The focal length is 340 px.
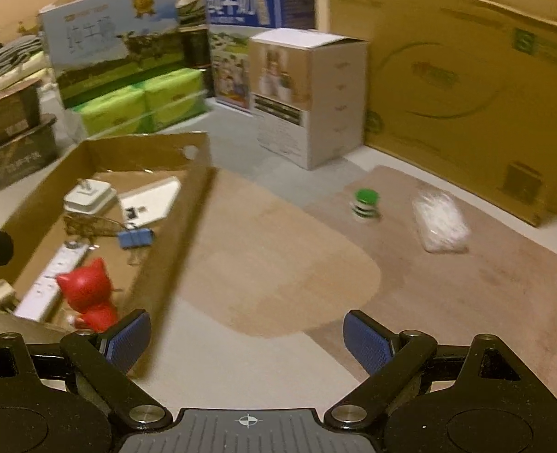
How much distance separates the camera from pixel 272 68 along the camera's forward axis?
449 millimetres

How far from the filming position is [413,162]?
0.507m

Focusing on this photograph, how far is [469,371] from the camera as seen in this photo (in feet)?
0.222

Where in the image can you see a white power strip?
[53,277]

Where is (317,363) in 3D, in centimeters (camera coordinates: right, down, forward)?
(3.4, 11.4, 27.2)

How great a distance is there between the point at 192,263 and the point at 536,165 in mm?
449

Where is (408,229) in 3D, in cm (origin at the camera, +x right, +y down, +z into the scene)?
(15.7, 0.4, 39.7)

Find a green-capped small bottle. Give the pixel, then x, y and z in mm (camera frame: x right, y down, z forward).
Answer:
(365, 203), at (100, -26, 391)

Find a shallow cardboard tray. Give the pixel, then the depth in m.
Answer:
[175,231], 0.349 m

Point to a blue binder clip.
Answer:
(136,238)

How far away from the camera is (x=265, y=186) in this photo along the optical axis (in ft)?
1.538

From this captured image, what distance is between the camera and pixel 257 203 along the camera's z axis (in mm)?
441

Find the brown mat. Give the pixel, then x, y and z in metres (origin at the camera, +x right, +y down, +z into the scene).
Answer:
(433, 282), at (0.163, 0.057, 0.334)

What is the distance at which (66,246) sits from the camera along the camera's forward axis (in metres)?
0.360

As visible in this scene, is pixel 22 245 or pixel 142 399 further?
pixel 22 245

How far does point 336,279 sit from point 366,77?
0.326 meters

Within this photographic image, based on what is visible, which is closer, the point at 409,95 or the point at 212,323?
the point at 212,323

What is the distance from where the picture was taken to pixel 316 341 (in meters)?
0.288

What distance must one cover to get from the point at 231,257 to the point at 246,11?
1.449 feet

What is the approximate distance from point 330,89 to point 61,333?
424mm

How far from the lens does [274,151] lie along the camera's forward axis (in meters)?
0.539

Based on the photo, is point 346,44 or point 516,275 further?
point 346,44
